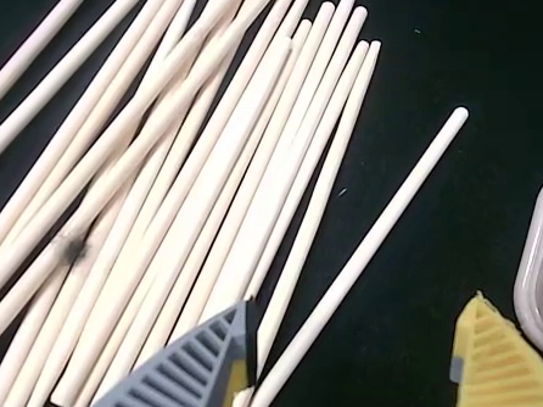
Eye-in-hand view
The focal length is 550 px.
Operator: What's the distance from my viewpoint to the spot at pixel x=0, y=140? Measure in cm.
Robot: Roughly 18.6 cm
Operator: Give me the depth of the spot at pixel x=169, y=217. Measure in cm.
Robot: Roughly 18.1 cm
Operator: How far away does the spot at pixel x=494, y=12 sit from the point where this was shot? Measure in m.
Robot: Roughly 0.233 m
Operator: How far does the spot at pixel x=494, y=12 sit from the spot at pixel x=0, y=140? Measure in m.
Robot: Roughly 0.198 m
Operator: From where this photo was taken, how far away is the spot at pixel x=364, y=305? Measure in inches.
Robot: Roughly 7.1 in
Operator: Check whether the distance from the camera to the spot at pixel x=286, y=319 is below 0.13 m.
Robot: No
